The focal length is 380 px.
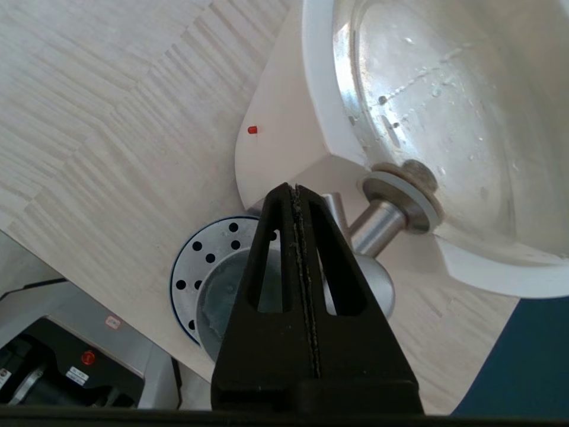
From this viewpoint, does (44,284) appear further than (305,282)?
Yes

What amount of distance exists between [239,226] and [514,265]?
21.2 centimetres

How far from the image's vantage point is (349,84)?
14.7 centimetres

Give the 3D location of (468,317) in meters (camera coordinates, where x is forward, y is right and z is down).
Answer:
(0.414, 0.193, 0.110)

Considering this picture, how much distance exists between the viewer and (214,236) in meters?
0.32

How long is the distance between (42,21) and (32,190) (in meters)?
0.17

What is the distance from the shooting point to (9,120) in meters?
0.34

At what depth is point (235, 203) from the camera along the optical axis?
37.6 cm

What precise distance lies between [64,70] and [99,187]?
0.389 feet

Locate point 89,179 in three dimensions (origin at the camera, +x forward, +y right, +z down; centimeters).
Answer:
(34.7, -18.4, -3.2)

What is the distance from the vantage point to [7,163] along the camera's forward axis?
33.1 cm

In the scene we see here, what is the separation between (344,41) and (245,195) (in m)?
0.21

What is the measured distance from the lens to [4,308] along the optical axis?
783 millimetres

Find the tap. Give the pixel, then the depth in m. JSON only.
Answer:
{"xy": [380, 227], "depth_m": 0.141}

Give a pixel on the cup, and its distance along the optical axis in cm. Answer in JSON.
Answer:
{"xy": [223, 297], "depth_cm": 21.0}

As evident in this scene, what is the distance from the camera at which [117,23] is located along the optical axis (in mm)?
370

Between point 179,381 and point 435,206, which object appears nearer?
point 435,206

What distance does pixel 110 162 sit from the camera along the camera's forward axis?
1.160 feet

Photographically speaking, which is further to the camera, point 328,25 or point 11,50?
point 11,50
